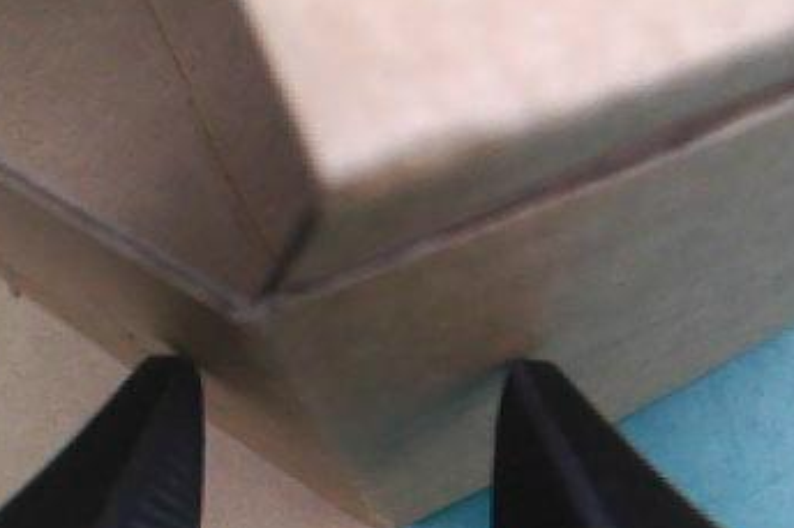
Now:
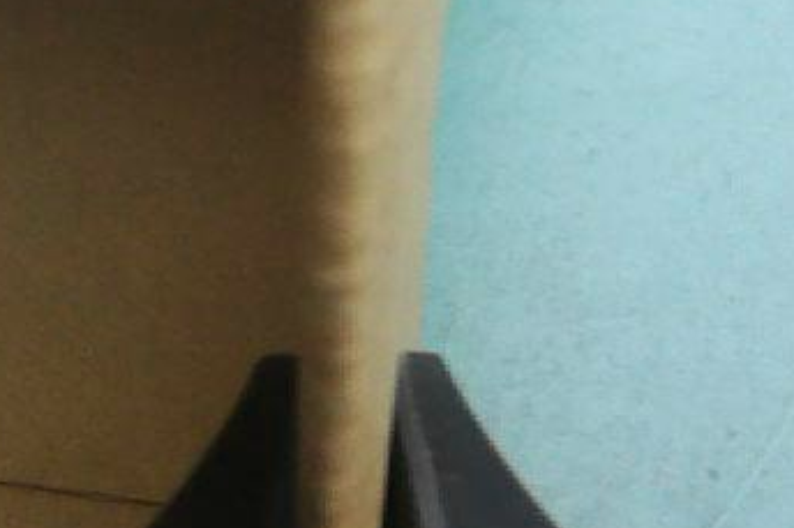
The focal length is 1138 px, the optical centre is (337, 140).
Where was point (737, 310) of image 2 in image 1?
out of view
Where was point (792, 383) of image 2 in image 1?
out of view
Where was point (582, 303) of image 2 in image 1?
out of view
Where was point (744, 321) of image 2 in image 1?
out of view
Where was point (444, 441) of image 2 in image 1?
on the gripper
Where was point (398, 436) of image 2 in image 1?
on the gripper
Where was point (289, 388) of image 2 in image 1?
on the gripper
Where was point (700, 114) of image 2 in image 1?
out of view
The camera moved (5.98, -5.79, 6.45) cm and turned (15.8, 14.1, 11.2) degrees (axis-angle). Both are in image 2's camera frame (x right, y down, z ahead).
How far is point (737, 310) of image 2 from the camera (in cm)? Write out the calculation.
Match in image 1: out of view, so can't triangulate
Estimated depth ≈ 24.6 cm
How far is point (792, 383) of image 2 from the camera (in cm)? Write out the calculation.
Match in image 1: out of view, so can't triangulate
Estimated depth ≈ 23.7 cm
